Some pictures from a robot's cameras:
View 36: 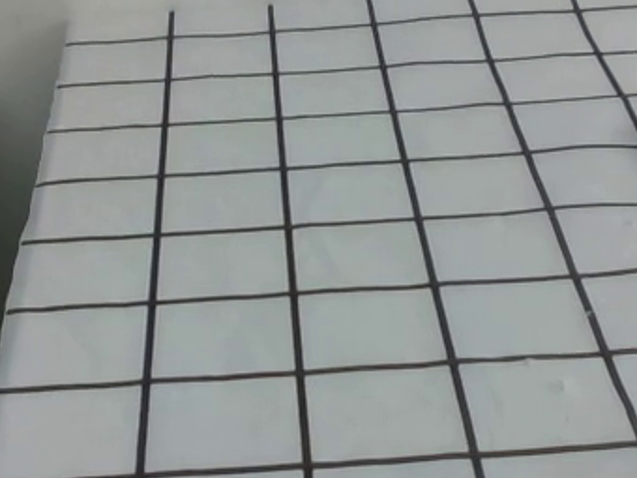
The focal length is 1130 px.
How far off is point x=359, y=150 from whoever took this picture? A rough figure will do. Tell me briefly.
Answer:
Depth: 30 centimeters.
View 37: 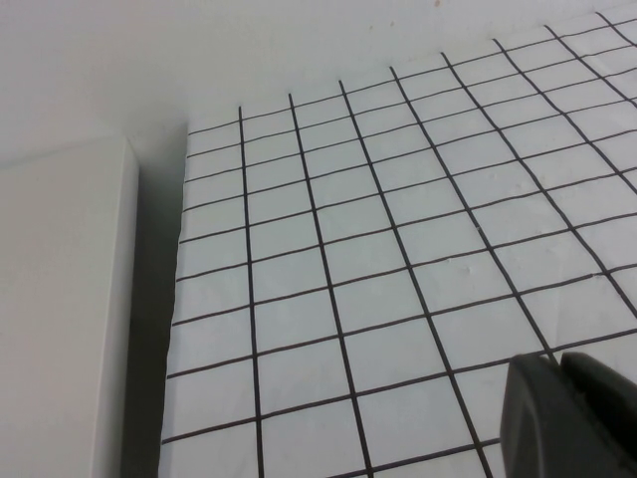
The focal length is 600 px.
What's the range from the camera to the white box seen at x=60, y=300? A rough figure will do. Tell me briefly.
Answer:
Estimated at 25 centimeters.
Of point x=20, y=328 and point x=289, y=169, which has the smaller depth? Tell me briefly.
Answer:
point x=20, y=328
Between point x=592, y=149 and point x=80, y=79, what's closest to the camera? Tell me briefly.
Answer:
I'd say point x=592, y=149.
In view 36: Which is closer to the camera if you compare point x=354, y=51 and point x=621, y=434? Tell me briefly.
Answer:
Point x=621, y=434, it seems.
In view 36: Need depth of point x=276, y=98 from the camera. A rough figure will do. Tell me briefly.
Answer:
It's about 31 centimeters away.
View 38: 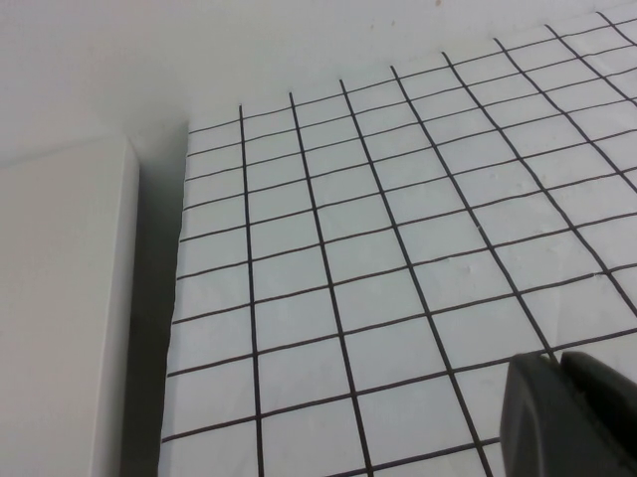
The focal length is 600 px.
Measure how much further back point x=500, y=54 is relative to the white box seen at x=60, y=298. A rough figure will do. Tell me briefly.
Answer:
My estimate is 7 centimeters.
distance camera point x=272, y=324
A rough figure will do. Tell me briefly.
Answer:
Around 23 centimeters.
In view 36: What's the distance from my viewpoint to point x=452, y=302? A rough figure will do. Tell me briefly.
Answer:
26 centimeters, roughly.
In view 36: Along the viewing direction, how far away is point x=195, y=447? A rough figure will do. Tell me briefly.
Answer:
That's 22 centimeters.
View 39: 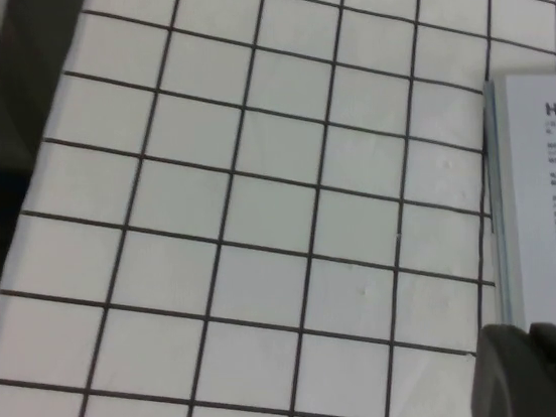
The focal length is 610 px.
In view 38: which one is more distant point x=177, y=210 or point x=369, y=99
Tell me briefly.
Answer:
I'd go with point x=177, y=210.
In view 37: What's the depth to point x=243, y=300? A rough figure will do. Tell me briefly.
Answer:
Approximately 25 centimeters.
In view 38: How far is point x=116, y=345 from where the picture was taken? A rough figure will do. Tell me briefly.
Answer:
Around 24 centimeters.
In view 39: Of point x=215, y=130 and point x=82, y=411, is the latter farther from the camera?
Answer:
No
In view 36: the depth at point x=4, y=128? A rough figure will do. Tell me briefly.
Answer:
The depth is 36 centimeters.
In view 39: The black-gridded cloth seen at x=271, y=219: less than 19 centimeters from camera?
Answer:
No
